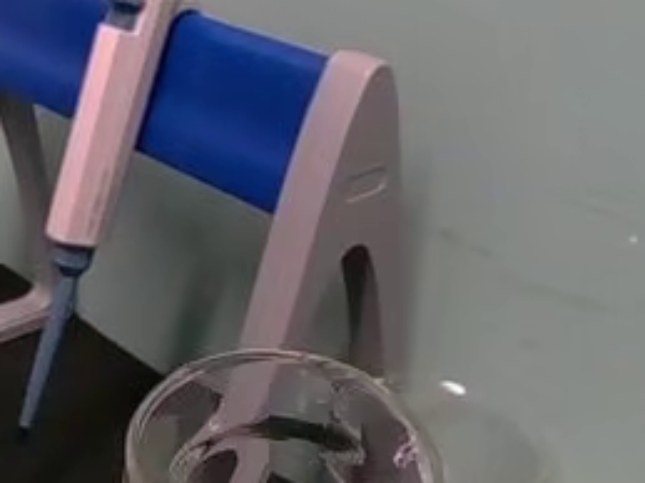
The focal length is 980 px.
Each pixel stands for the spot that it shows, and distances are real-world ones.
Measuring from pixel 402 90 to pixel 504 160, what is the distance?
63 millimetres

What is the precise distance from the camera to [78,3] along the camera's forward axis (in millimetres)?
474

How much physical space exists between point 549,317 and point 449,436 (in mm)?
72

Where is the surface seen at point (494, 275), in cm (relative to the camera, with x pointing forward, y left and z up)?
(47.8, -8.0, -1.5)

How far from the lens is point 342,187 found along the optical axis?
1.294 feet

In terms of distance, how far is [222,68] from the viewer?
16.74 inches

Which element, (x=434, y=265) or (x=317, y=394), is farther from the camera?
(x=434, y=265)

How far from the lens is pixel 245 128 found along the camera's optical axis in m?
0.418

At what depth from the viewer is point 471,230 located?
0.479 meters

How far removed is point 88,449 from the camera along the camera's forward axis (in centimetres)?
57.5

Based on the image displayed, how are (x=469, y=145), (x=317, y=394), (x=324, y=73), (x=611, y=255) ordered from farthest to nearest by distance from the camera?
(x=469, y=145)
(x=611, y=255)
(x=324, y=73)
(x=317, y=394)

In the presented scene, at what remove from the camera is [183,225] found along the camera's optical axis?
61.6cm

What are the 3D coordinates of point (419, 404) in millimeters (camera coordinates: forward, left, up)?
(480, -45, -76)

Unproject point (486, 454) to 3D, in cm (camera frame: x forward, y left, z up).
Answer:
(46.4, -7.3, -9.5)

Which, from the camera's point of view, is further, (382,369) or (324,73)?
(382,369)

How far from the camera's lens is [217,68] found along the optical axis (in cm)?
42.6

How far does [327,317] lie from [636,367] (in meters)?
0.169

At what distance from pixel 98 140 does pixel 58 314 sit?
8.9cm

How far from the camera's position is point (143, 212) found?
25.12 inches

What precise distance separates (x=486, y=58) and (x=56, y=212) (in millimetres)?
209

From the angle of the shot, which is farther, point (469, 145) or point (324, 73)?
point (469, 145)

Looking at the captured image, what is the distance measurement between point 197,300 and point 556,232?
0.255 meters

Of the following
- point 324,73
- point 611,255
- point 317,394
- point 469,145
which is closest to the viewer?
point 317,394
